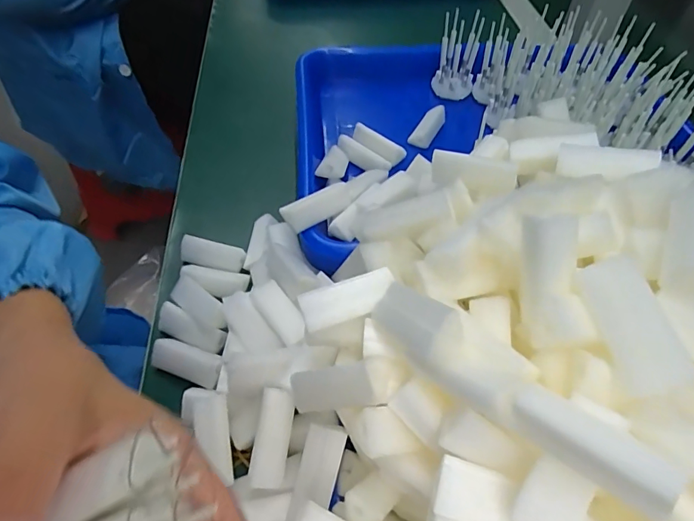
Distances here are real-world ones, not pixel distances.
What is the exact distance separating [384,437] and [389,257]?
3.15 inches

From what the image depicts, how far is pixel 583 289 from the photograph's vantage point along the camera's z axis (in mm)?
164

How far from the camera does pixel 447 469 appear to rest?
156mm

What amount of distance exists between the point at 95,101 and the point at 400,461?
0.944 m

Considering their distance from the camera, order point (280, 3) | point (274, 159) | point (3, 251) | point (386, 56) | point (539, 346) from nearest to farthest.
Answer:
point (539, 346), point (3, 251), point (386, 56), point (280, 3), point (274, 159)

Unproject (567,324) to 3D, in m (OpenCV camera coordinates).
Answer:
(0.079, 0.023, 0.160)

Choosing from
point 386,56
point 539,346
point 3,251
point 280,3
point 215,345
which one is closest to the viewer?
point 539,346

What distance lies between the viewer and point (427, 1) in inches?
23.72

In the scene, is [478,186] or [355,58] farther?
[355,58]

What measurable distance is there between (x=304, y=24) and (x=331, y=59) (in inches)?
7.87

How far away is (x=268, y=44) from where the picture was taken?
630 millimetres

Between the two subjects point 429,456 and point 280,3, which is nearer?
point 429,456

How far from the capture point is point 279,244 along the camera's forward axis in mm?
301

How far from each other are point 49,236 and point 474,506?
9.85 inches

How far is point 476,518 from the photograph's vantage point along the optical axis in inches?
5.93

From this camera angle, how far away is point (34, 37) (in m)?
0.769

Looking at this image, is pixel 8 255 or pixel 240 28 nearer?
pixel 8 255

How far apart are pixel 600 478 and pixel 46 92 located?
1073 mm

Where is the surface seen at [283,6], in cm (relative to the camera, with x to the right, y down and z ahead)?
(-8.6, -34.9, 60.9)

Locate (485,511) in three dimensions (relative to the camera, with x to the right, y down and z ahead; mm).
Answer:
(45, 81, 150)

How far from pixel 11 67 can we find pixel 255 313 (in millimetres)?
922

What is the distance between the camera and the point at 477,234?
18.5 cm

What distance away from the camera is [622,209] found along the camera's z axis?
0.596 ft
